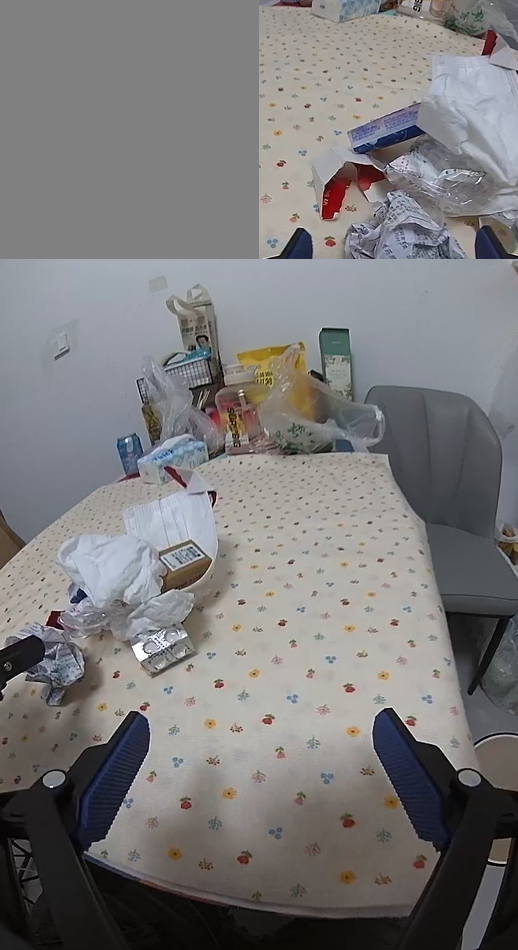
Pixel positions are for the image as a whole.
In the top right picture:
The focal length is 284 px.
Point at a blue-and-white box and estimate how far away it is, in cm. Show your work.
Location: (383, 133)
Edges: (381, 116), (392, 145)
Apparent span = √((392 - 381)² + (145 - 116)²) = 31 px
Real span ≈ 2.2 cm
Depth = focal length · real span / apparent span = 284 · 2.2 / 31 = 20.2 cm
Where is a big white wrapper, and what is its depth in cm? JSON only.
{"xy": [484, 127], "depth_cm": 15.9}
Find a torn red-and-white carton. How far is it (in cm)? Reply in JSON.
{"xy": [337, 186], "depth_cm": 20.3}
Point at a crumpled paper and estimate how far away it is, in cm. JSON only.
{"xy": [406, 255], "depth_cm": 11.1}
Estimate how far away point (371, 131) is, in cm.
20.2
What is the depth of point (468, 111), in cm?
16.0
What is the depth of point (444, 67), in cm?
23.6
